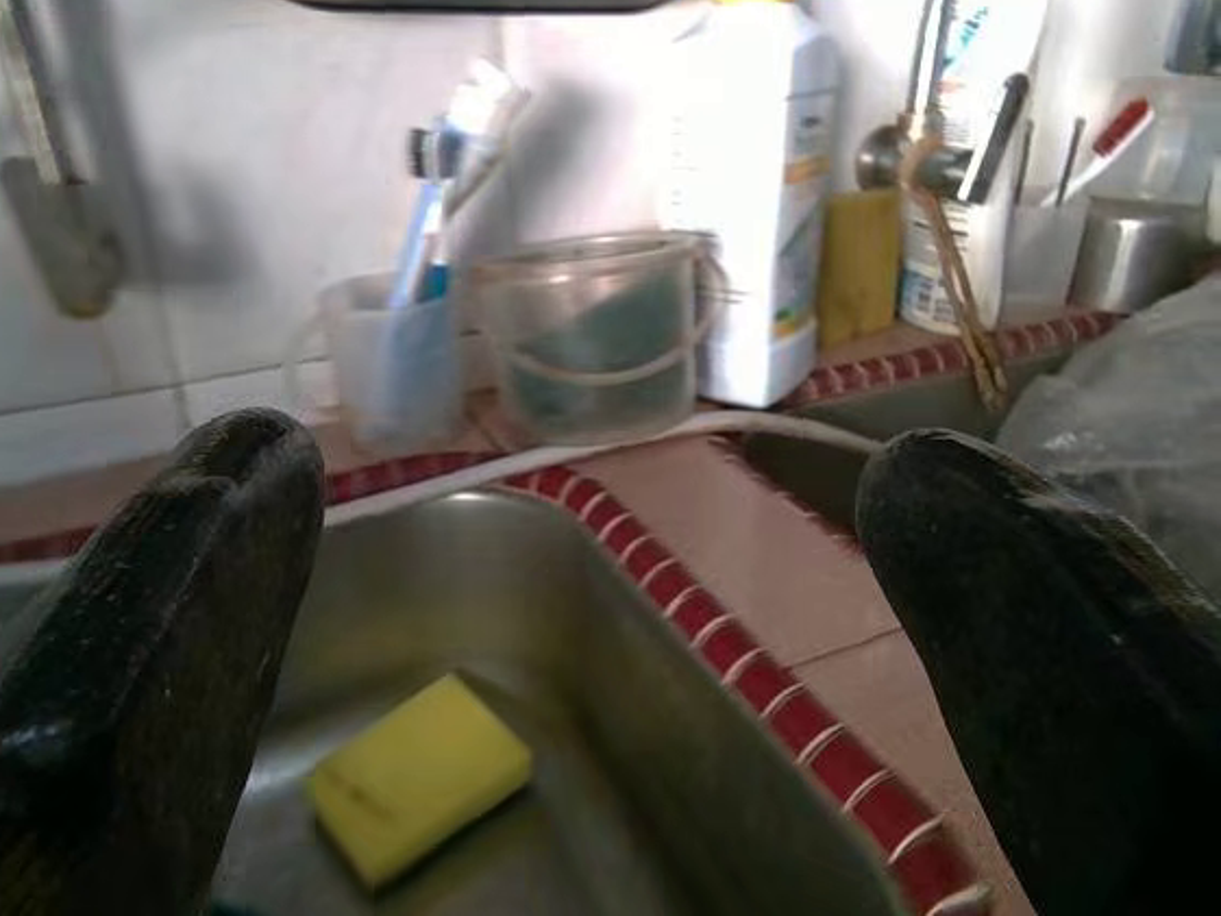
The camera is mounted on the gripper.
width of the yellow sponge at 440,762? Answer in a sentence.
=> Side to side, the width of the yellow sponge at 440,762 is about 0.066 m.
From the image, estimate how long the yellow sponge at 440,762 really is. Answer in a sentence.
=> The estimate for the length of the yellow sponge at 440,762 is 0.092 m.
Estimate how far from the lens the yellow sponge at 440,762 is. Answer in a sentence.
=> Seen from the camera, the yellow sponge at 440,762 lies at a depth of 0.425 m.
